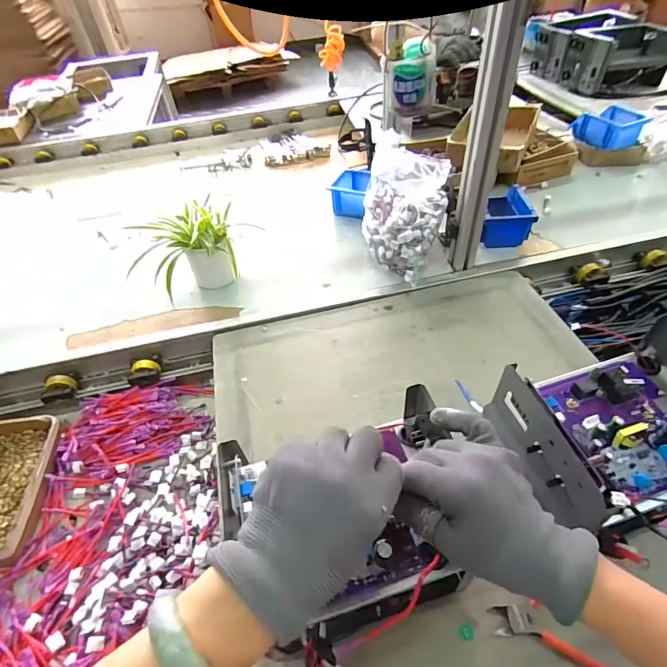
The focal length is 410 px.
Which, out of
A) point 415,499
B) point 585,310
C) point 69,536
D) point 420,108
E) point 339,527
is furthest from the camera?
point 585,310

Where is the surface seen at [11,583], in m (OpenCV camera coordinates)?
(-0.438, 0.340, 0.552)

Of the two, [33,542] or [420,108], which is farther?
[33,542]

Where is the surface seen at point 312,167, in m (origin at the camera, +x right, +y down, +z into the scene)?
(-0.070, -0.562, 1.372)

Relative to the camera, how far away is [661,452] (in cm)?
37.5

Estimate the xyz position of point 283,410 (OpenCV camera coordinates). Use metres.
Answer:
(-0.078, 0.120, 0.632)

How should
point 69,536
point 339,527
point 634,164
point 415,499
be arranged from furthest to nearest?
point 634,164, point 69,536, point 415,499, point 339,527

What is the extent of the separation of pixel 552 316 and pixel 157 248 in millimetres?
714

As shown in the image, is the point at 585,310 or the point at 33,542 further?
the point at 585,310

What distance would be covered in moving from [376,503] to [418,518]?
75mm

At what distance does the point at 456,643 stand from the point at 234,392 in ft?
1.43

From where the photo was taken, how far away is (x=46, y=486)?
633 millimetres

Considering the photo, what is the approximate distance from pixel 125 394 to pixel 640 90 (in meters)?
1.78

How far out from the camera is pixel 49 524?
61.1cm

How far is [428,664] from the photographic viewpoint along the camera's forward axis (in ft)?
1.33

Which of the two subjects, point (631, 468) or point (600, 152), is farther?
point (600, 152)

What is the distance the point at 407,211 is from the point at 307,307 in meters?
0.25

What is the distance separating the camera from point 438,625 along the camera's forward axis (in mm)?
422

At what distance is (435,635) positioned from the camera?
0.42 meters

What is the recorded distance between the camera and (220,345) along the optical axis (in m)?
0.72

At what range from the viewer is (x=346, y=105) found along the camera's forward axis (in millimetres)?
1473

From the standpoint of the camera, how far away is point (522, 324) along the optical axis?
2.245ft
